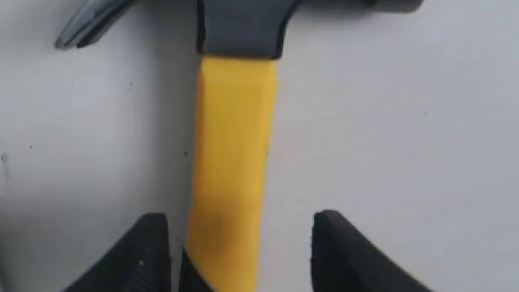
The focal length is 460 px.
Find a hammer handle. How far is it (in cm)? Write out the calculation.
Location: (236, 88)
Edge pixels: (191, 208), (260, 214)
Apparent size = √((260 - 191)² + (214 - 208)²) = 69 px
Physical size ≈ 2.3 cm
Distance = focal length × physical size / apparent size = 460 × 2.3 / 69 = 15.3 cm
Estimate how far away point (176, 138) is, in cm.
16.4
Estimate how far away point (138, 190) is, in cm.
16.8
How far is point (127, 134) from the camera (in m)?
0.164
